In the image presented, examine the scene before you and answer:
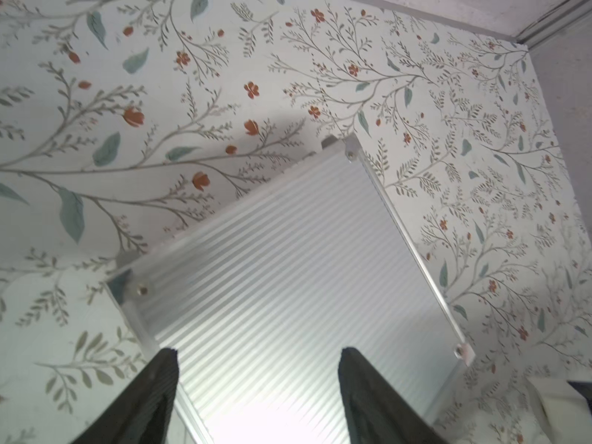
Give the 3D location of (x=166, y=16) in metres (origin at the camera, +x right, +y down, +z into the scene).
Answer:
(-0.119, -0.177, 0.214)

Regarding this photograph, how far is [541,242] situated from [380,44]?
39.0cm

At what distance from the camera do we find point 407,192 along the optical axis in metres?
0.32

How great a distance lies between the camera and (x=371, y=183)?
0.698 ft

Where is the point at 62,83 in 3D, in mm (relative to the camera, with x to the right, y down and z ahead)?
(-179, -100, 169)

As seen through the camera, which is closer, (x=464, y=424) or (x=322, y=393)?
(x=322, y=393)

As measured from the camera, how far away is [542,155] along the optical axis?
0.51 metres

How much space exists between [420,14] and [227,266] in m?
0.46

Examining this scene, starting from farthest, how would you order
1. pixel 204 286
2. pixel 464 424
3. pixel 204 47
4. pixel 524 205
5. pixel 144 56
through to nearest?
pixel 524 205, pixel 464 424, pixel 204 47, pixel 144 56, pixel 204 286

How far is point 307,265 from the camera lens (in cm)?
17.4

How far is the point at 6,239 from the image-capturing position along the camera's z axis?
14.2cm

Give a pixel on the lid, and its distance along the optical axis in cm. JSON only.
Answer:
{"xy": [288, 268], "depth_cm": 16.7}

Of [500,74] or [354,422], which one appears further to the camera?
[500,74]

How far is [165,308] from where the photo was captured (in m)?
0.13

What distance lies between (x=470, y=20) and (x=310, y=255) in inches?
21.50

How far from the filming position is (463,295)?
34.1 centimetres

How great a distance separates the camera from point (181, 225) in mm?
195

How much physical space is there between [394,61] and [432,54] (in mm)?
91
